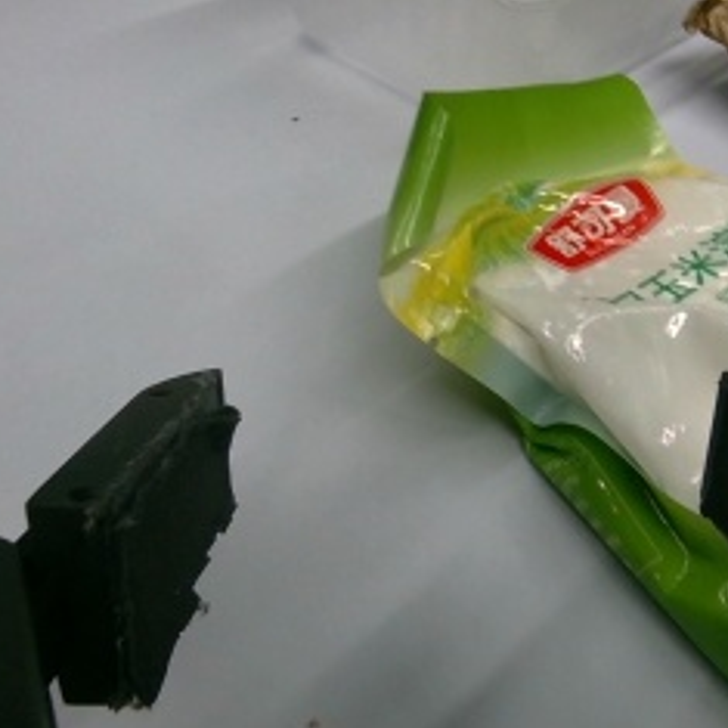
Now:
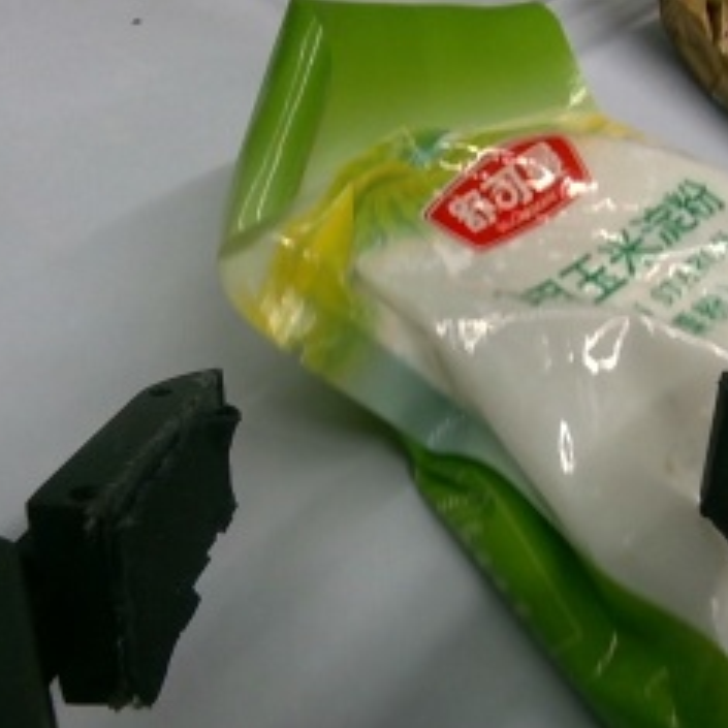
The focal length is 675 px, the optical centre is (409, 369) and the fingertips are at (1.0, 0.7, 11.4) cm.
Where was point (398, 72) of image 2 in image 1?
[504, 139]
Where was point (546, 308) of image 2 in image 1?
[627, 309]
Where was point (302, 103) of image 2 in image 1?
[435, 165]
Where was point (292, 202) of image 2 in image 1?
[428, 237]
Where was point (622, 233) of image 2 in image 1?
[692, 252]
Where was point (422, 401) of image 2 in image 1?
[530, 384]
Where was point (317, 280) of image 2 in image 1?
[448, 292]
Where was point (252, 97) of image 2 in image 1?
[397, 165]
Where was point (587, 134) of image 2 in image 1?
[663, 177]
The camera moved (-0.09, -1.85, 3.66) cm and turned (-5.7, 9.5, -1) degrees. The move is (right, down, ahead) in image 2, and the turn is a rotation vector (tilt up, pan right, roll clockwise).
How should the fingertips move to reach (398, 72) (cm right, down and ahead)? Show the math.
Match in image 1: (504, 139)
Lens distortion: small, but the parallax is too slight for a reliable depth
Depth ≈ 14.4 cm
Right of the camera = (x - centre x) · depth / focal length = (398 - 409) · 14.4 / 675 = -0.2 cm
Down from the camera = (y - centre y) · depth / focal length = (72 - 369) · 14.4 / 675 = -6.3 cm
Offset = (right, down, depth) - fingertips = (-0.2, -6.3, 14.4) - (1.0, 0.7, 11.4) = (-1.2, -7.0, 3.0) cm
Between the fingers? no
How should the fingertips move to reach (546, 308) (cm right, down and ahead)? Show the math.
Match in image 1: (627, 309)
Lens distortion: small
Corrected for the turn = (627, 309) rotated by (5.7, -9.5, 1) degrees = (512, 247)
Disparity in y = 247 - 308 = -61 px
Pixels from centre = 247 - 369 = -122 px
Depth = (focal length · move down - pixels from centre · move ahead) / disparity = (675 · (-1.85) - (-122) · 3.66) / (-61) = (-1248.75 - (-446.52)) / (-61) = -802.23 / (-61) = 13.2 cm
Right of the camera = (x - centre x) · depth / focal length = (546 - 409) · 13.2 / 675 = 2.7 cm
Down from the camera = (y - centre y) · depth / focal length = (308 - 369) · 13.2 / 675 = -1.2 cm
Offset = (right, down, depth) - fingertips = (2.7, -1.2, 13.2) - (1.0, 0.7, 11.4) = (1.7, -1.9, 1.8) cm
Between the fingers? no
